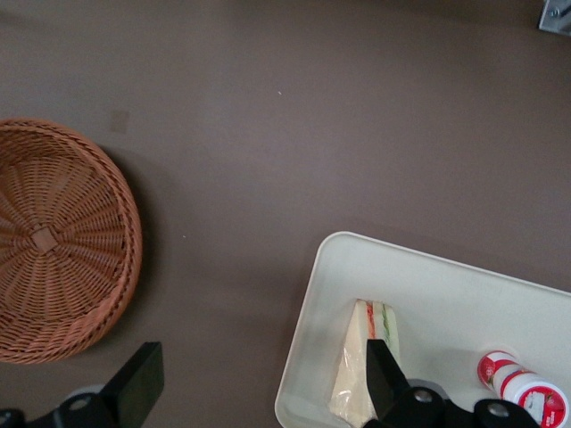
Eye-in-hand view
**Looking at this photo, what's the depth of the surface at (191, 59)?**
45cm

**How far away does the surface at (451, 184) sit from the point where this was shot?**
43cm

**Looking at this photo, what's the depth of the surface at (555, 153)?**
42cm

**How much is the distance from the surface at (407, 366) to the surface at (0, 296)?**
54cm

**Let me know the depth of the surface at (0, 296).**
46cm

